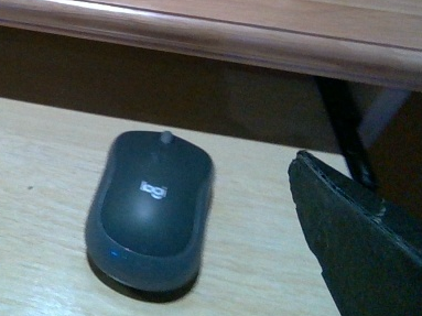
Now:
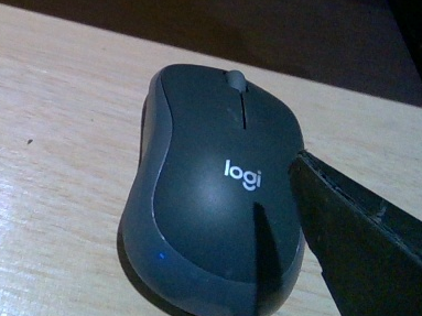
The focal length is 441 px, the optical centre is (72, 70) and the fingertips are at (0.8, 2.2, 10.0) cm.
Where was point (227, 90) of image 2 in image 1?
[155, 143]
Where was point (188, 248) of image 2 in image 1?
[119, 237]
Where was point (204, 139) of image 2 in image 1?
[133, 171]
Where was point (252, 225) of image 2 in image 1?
[159, 220]
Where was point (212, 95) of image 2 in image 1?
[143, 146]
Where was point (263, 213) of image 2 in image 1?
[167, 212]
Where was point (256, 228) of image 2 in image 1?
[161, 222]
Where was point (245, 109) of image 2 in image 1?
[163, 152]
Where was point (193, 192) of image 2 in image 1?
[122, 202]
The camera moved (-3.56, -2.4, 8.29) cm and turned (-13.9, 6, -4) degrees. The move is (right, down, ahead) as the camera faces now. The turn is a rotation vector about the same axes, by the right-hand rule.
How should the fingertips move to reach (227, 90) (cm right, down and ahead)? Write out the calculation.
Same point in image 1: (155, 143)
Lens distortion: small
With the camera's turn undone = (155, 143) rotated by (13.9, -6, 4) degrees = (106, 39)
Parallax in x = 106 - 227 = -121 px
Pixels from centre = 106 - 72 = 34 px
Depth = (focal length × move right - pixels from centre × move ahead) / parallax = (441 × (-3.56) - 34 × 8.29) / (-121) = (-1569.96 - 281.86) / (-121) = -1851.82 / (-121) = 15.3 cm
Right of the camera = (x - centre x) × depth / focal length = (227 - 72) × 15.3 / 441 = 5.4 cm
Down from the camera = (y - centre y) × depth / focal length = (90 - 70) × 15.3 / 441 = 0.7 cm
Offset = (right, down, depth) - fingertips = (5.4, 0.7, 15.3) - (0.8, 2.2, 10.0) = (4.6, -1.5, 5.3) cm
Is that point where the fingertips would close? no
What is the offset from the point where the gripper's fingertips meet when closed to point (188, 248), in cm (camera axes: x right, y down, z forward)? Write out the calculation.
Same point in image 1: (119, 237)
Lens distortion: small
With the camera's turn undone = (119, 237) rotated by (13.9, -6, 4) degrees = (64, 124)
Parallax in x = 64 - 188 = -124 px
Pixels from centre = 64 - 72 = -8 px
Depth = (focal length × move right - pixels from centre × move ahead) / parallax = (441 × (-3.56) - (-8) × 8.29) / (-124) = (-1569.96 - (-66.32)) / (-124) = -1503.64 / (-124) = 12.1 cm
Right of the camera = (x - centre x) × depth / focal length = (188 - 72) × 12.1 / 441 = 3.2 cm
Down from the camera = (y - centre y) × depth / focal length = (248 - 70) × 12.1 / 441 = 4.9 cm
Offset = (right, down, depth) - fingertips = (3.2, 4.9, 12.1) - (0.8, 2.2, 10.0) = (2.4, 2.7, 2.1) cm
Is that point where the fingertips would close? no
